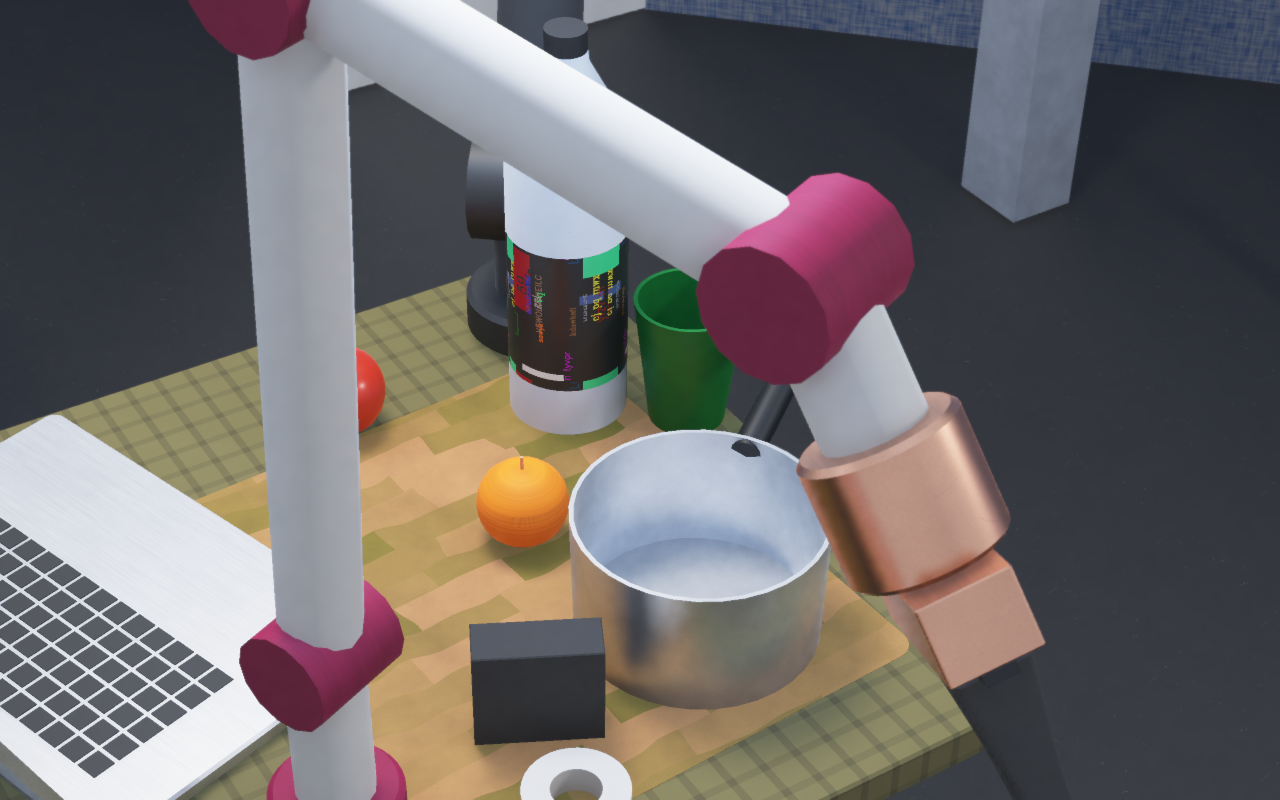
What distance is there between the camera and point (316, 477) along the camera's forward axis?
109.7 centimetres

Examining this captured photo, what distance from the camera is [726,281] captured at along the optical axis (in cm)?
85.9

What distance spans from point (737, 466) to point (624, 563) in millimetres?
103

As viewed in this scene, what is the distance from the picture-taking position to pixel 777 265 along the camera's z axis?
0.839 meters

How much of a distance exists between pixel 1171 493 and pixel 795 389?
209.8 cm

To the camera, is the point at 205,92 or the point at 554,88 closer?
the point at 554,88

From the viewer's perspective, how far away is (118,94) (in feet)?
12.080

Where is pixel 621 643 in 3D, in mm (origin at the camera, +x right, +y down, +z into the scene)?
(-12, 153, 1364)

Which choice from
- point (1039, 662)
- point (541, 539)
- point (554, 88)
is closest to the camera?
point (554, 88)

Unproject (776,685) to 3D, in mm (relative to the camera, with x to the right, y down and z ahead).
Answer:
(87, 183, 1387)

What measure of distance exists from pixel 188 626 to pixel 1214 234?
233.4 cm

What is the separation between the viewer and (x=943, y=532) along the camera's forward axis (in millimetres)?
867

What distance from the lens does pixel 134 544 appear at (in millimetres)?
1478

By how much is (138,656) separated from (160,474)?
0.202 metres

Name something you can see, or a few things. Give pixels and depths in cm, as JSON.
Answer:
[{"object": "box", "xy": [538, 680], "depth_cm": 132.0}, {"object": "cup", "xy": [679, 355], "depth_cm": 154.5}]

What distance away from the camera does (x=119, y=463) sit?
1.547 meters

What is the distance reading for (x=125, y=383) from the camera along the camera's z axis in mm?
3035

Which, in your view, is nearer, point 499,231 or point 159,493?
point 159,493
